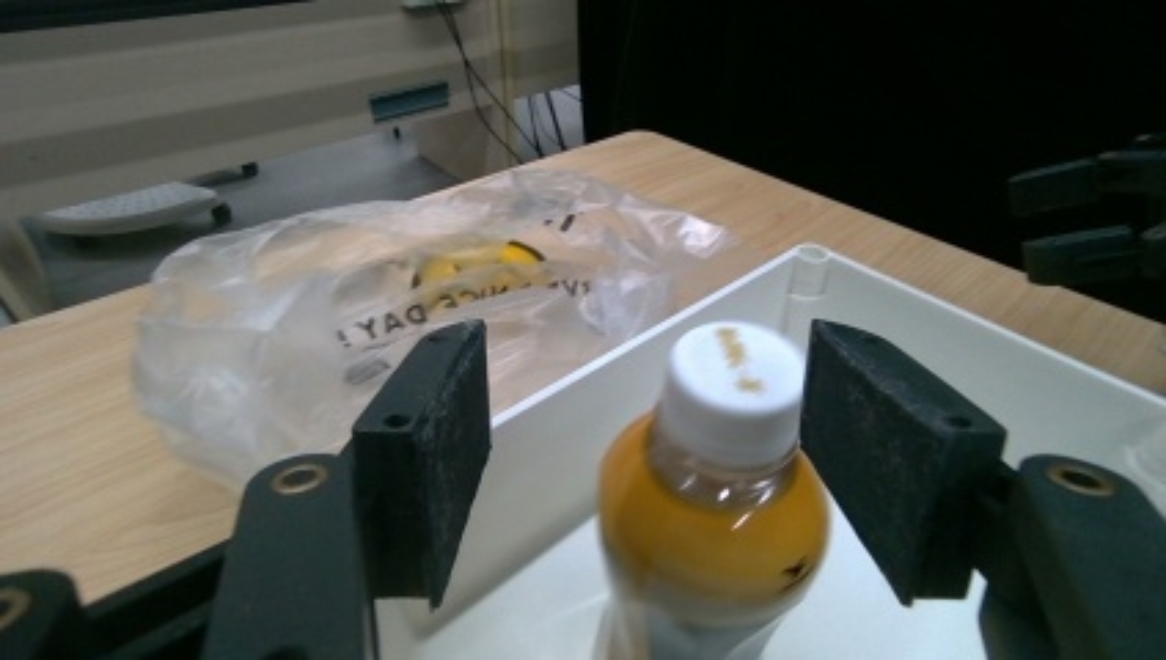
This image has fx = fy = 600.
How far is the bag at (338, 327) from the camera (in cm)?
30.7
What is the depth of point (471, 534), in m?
0.239
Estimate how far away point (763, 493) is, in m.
0.136
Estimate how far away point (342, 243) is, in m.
0.363
